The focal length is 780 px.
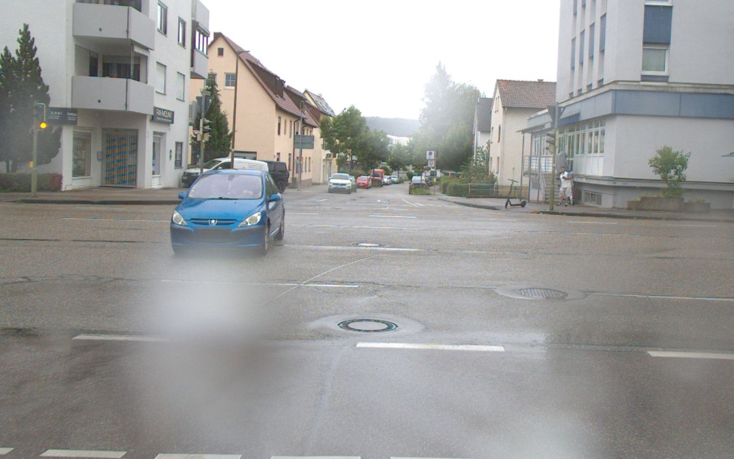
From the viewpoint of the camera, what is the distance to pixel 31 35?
98.4 ft

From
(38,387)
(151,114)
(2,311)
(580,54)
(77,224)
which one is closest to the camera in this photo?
(38,387)

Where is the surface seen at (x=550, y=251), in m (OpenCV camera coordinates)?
(3.82, 0.45, 16.14)

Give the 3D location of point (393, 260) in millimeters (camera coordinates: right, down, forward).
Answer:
(489, 534, 14270)

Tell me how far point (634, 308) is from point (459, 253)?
554 centimetres

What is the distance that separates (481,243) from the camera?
57.9 feet

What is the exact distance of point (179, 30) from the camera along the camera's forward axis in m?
40.7

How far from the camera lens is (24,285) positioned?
1129 centimetres

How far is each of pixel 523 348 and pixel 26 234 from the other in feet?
43.9

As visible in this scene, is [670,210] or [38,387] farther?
[670,210]

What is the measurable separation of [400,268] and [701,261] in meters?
6.06

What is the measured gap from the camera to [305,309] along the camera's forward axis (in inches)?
390

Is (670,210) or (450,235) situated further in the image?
(670,210)

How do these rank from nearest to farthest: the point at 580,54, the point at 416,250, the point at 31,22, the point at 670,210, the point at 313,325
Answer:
the point at 313,325, the point at 416,250, the point at 670,210, the point at 31,22, the point at 580,54

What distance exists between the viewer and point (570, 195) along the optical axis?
115 ft

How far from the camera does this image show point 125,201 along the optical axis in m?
28.0

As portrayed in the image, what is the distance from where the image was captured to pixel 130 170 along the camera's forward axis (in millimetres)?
35798

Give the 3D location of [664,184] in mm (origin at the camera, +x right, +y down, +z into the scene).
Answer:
(12513, -1778, 32265)

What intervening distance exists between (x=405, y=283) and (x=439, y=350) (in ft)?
13.5

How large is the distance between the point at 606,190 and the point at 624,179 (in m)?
1.71

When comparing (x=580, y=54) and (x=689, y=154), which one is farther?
(x=580, y=54)

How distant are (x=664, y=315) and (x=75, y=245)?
11251mm

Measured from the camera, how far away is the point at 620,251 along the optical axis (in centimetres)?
1638
